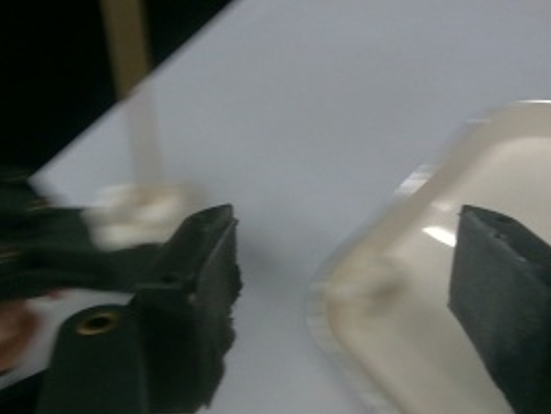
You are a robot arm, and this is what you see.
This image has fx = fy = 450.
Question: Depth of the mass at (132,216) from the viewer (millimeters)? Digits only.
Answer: 141

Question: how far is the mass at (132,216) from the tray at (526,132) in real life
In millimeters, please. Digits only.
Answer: 181

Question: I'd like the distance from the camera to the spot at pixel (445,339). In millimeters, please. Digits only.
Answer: 177

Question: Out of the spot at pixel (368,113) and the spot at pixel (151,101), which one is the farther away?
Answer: spot at pixel (151,101)

